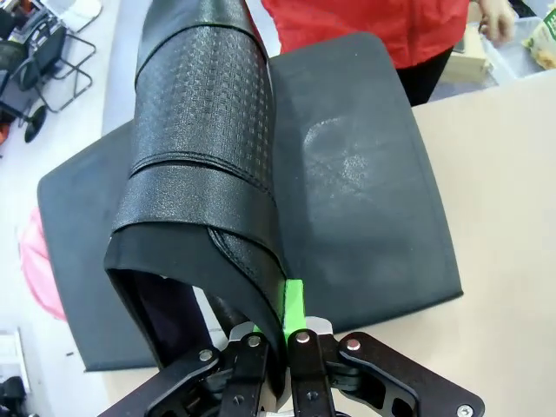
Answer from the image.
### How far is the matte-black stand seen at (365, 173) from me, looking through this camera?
25.2 centimeters

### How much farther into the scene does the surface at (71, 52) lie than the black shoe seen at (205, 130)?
206.4 centimeters

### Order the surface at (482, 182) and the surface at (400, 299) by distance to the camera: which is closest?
the surface at (400, 299)

